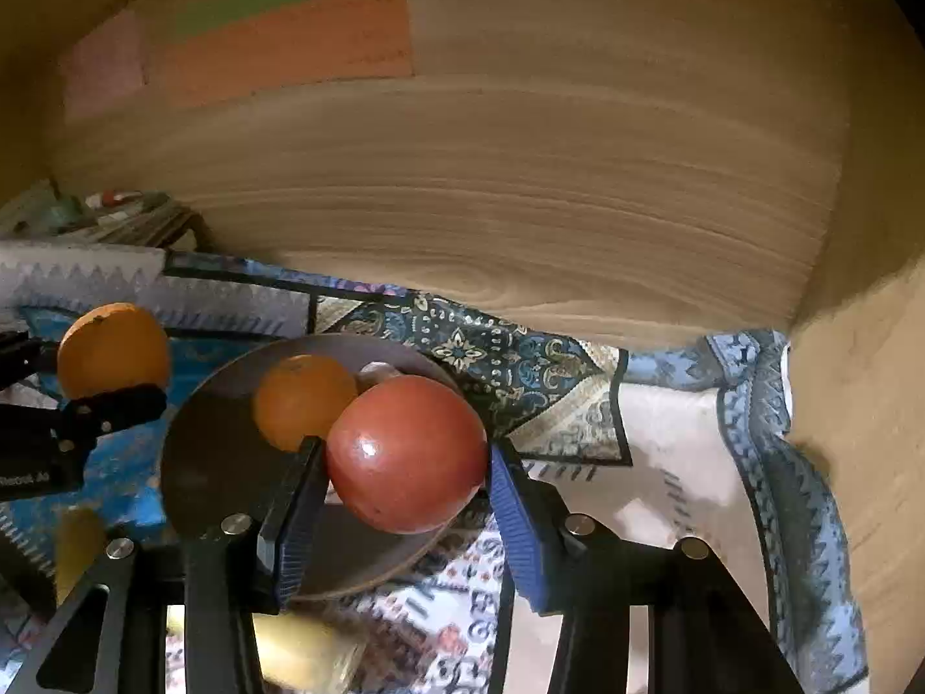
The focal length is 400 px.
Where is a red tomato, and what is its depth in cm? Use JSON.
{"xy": [406, 449], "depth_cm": 10.2}
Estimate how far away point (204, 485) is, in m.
0.208
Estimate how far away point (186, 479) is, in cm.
20.6
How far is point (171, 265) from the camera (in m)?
0.256
